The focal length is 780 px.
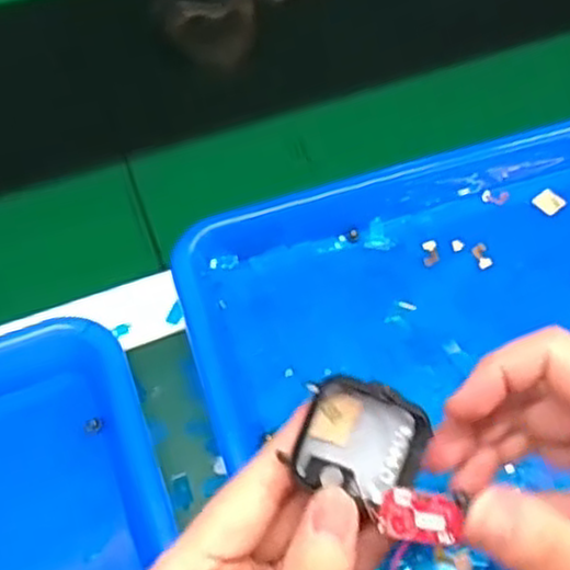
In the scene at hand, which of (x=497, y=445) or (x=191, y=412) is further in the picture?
(x=191, y=412)

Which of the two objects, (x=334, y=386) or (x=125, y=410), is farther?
(x=125, y=410)

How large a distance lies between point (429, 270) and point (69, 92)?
1.15 metres

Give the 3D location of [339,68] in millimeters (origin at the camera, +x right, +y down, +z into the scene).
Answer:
(131, -526, 1859)

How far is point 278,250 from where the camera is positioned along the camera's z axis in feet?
1.45

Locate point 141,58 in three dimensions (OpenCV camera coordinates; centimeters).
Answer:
(-26.2, -41.8, 144.3)

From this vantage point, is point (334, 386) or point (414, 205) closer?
point (334, 386)

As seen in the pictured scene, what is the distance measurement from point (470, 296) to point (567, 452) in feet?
0.50

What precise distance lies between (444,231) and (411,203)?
29 mm

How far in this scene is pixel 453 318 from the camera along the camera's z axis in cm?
41.8

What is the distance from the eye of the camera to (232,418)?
376 mm

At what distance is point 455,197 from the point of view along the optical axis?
46.7 centimetres

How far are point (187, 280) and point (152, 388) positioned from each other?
2.28 inches

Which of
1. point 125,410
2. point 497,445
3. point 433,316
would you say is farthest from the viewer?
point 433,316

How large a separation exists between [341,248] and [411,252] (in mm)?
40

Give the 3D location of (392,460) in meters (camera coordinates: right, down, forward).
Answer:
(0.036, 0.058, 0.262)

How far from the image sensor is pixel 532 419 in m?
0.28

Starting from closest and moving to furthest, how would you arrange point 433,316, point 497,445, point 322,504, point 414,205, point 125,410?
point 322,504
point 497,445
point 125,410
point 433,316
point 414,205

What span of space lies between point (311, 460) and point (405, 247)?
0.713ft

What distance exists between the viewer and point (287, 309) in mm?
423

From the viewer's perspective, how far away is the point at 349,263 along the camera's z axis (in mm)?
441

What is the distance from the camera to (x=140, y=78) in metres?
1.47

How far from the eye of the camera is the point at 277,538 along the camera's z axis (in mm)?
257
